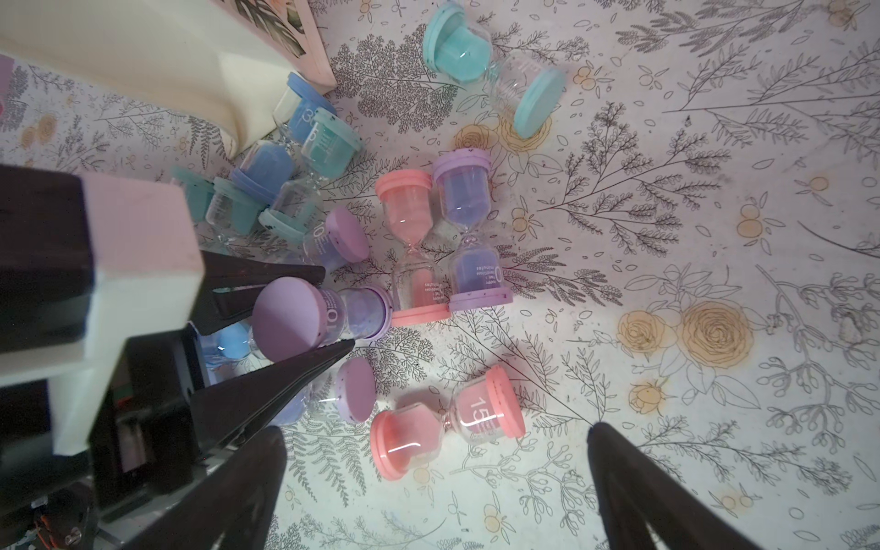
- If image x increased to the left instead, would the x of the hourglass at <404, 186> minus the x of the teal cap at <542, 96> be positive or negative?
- positive
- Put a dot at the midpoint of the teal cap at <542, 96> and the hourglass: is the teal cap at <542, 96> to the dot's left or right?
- right
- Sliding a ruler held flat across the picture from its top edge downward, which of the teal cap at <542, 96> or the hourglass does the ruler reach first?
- the teal cap
